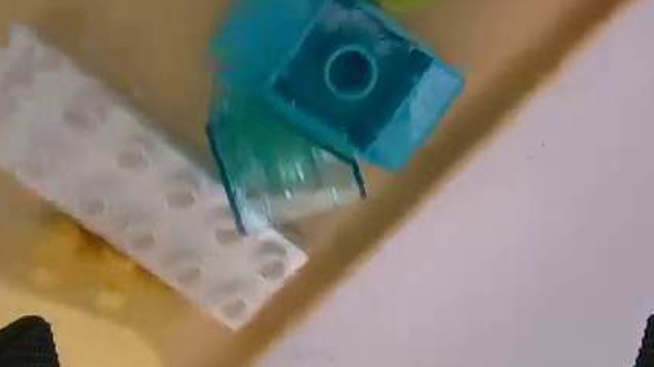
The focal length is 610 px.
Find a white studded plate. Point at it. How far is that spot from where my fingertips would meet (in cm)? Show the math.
Where the fingertips would meet: pixel (350, 349), depth ≈ 9.5 cm
White studded plate: pixel (47, 122), depth ≈ 15.4 cm
Ahead = object depth − fingertip depth = 15.4 − 9.5 = 5.9 cm
Right of the fingertips ≈ -7.7 cm
Down from the fingertips ≈ -3.6 cm
Total distance = √(ahead² + right² + down²) = √(5.9² + (-7.7)² + (-3.6)²) = 10.3 cm
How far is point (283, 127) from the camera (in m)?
0.15
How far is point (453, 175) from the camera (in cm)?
18.6
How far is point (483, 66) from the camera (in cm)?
17.7
